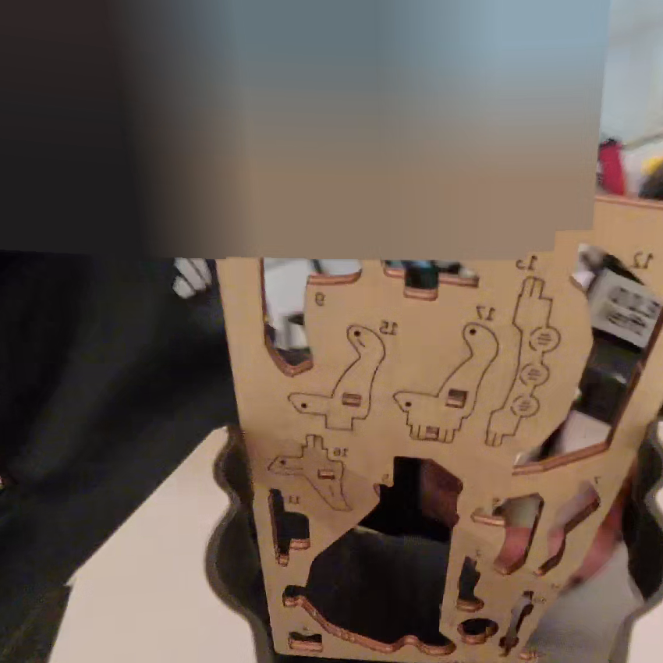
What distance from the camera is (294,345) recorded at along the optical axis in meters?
0.156

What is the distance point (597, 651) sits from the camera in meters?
0.270

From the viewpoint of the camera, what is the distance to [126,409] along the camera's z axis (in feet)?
0.970

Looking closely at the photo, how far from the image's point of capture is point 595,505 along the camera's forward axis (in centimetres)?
13.1

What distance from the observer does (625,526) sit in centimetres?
17.3

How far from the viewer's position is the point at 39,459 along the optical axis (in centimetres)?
27.0

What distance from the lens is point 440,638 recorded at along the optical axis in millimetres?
244

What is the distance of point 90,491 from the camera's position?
27.1 cm
